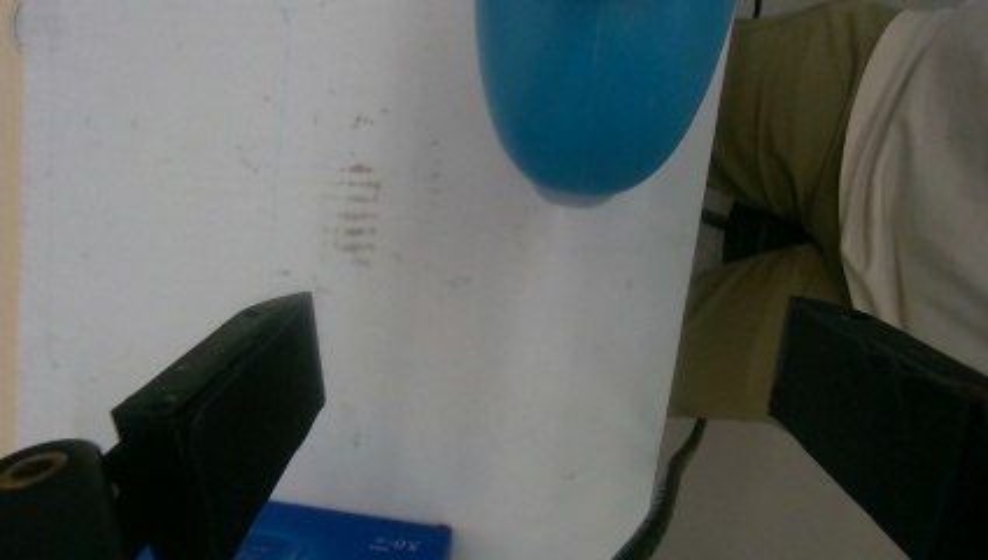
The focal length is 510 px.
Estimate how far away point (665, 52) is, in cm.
9.8
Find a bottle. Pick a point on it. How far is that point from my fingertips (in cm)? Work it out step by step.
Where the fingertips would meet: pixel (537, 314), depth ≈ 11.4 cm
Bottle: pixel (600, 94), depth ≈ 10.3 cm
Forward = object depth − fingertip depth = 10.3 − 11.4 = -1.1 cm
Right of the fingertips ≈ 1.2 cm
Down from the fingertips ≈ -4.5 cm
Total distance = √(forward² + right² + down²) = √((-1.1)² + 1.2² + (-4.5)²) = 4.8 cm
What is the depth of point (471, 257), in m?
0.359
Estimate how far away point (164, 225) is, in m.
0.376
